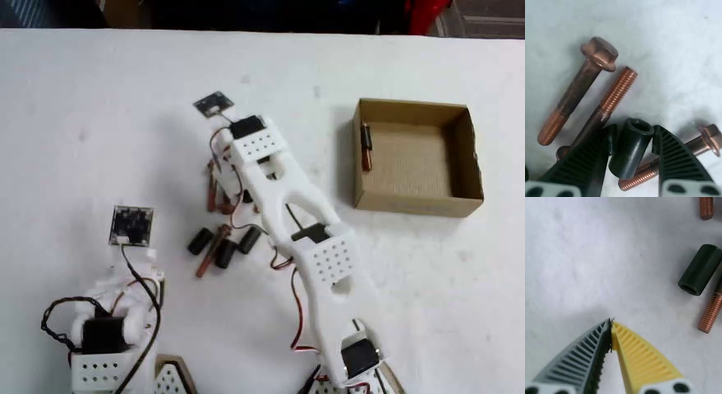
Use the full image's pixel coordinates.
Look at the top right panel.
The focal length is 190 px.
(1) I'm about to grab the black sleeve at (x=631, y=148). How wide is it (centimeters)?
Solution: 1.8cm
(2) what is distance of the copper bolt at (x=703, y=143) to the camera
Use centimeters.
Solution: 12.5cm
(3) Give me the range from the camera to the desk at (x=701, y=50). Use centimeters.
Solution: 11.7cm
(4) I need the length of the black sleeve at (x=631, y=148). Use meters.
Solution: 0.041m
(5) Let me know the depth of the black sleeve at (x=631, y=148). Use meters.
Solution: 0.119m
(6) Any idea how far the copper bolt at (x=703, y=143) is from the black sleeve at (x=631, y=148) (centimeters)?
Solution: 4.7cm
